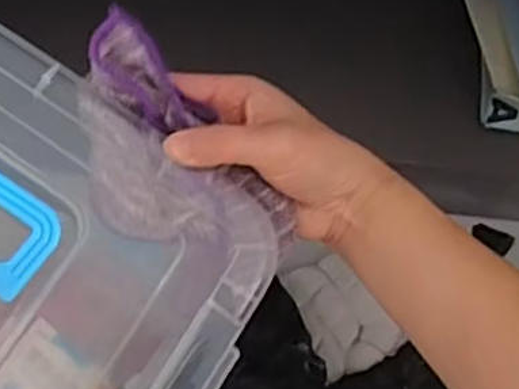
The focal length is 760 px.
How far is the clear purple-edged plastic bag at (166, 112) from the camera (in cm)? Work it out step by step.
Edges: (101, 21), (278, 239)
True span ≈ 14.5 cm
Span in the image = √((278 − 101)² + (239 − 21)²) = 281 px
Depth = focal length × true span / span in the image = 760 × 14.5 / 281 = 39.2 cm
